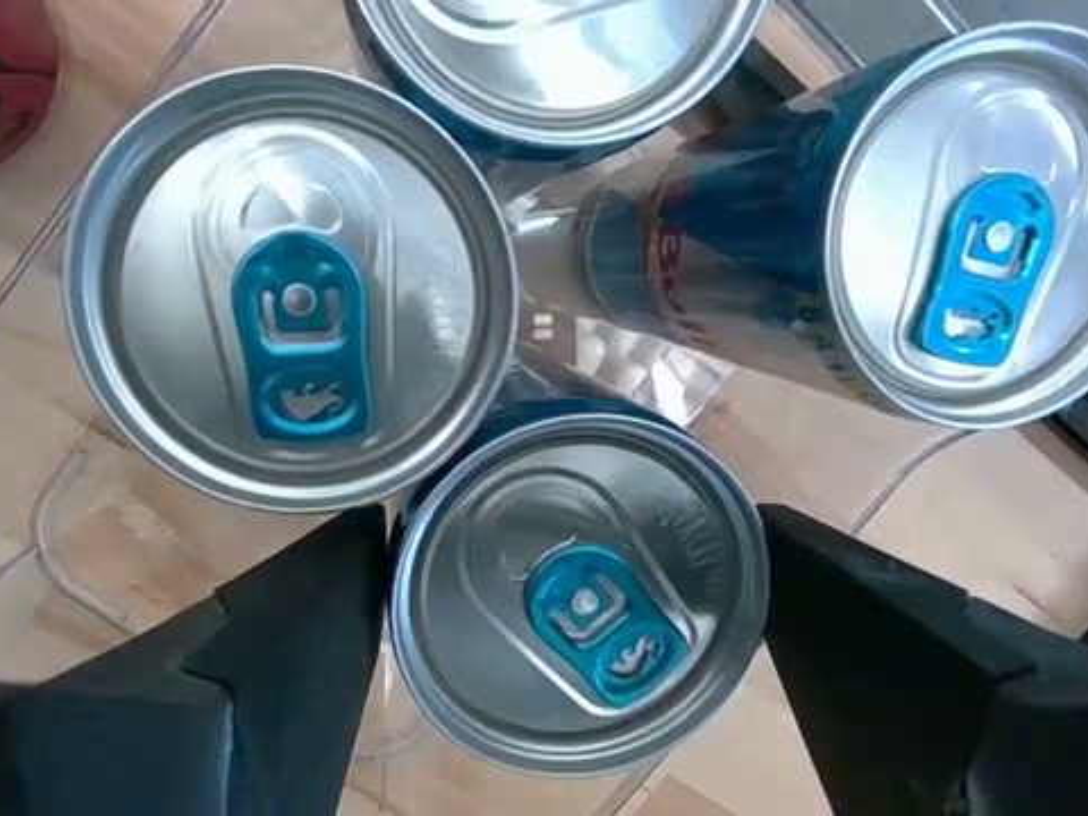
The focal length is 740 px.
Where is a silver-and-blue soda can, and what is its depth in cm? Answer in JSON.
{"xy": [903, 241], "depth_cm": 9.3}
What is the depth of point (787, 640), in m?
0.094
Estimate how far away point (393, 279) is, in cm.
8.6
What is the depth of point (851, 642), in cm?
8.0
